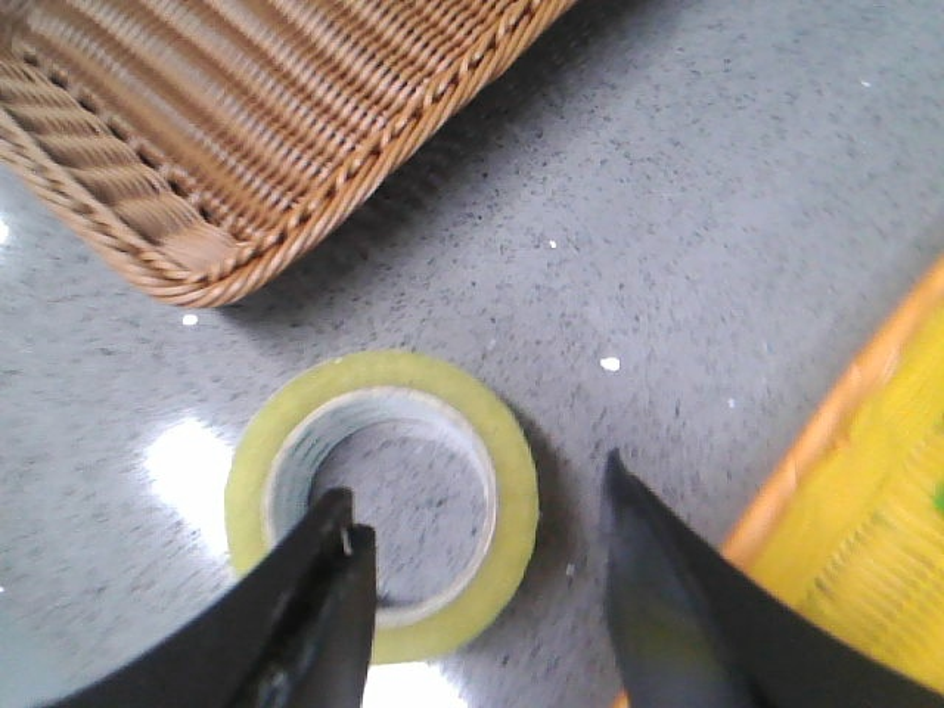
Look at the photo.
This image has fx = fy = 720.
Question: what's the forward distance to the tape at (356, 391) from the fingertips along the approach axis
In inches, please.
Answer: 5.6in more.

Question: am i left of the tape at (356, 391)
(yes/no)
Answer: no

